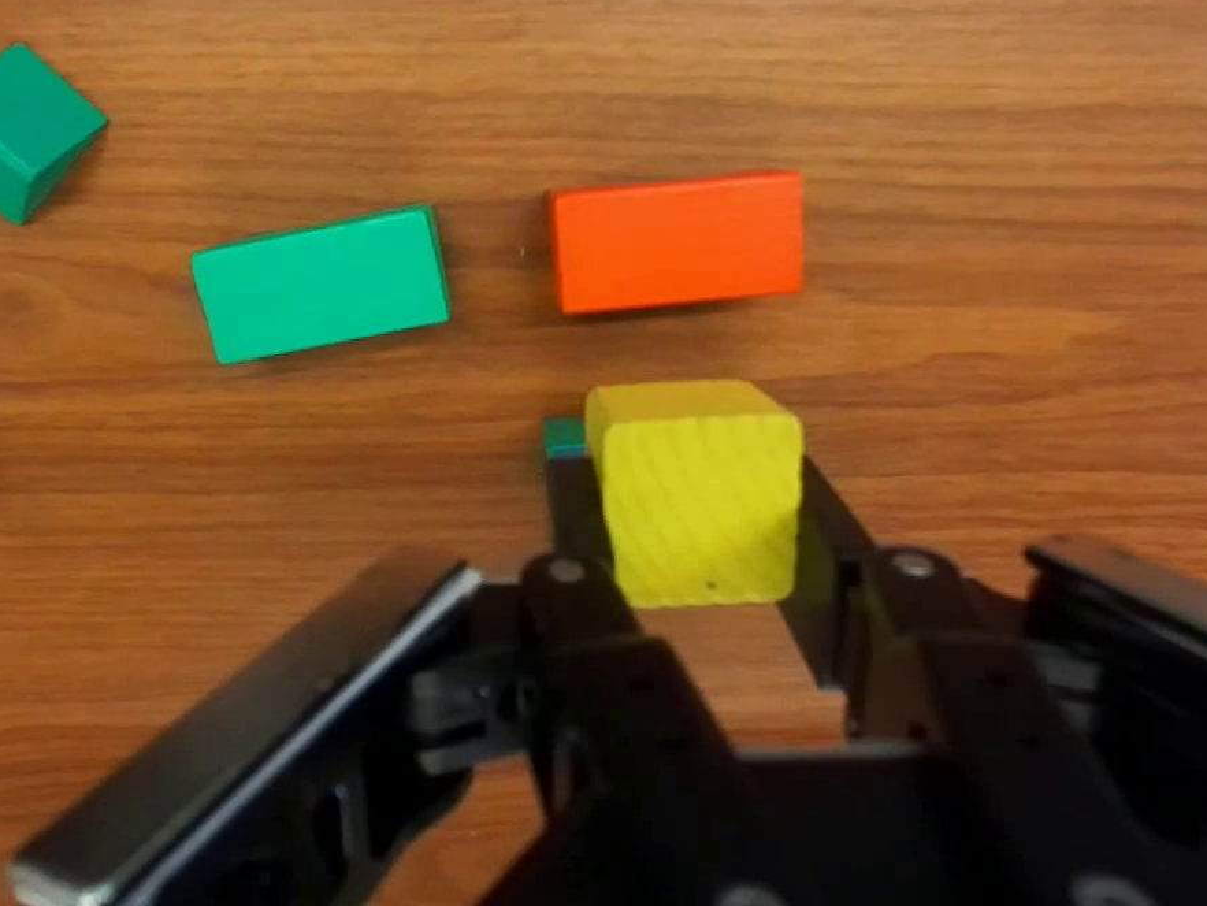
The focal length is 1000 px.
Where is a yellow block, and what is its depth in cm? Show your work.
Pixel: (701, 502)
Opposite edges: (601, 498), (800, 489)
Apparent size = √((800 − 601)² + (498 − 489)²) = 199 px
Real size ≈ 3.0 cm
Depth = focal length × real size / apparent size = 1000 × 3.0 / 199 = 15.1 cm
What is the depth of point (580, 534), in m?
0.14
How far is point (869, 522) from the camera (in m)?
0.30
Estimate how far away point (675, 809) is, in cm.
7.9
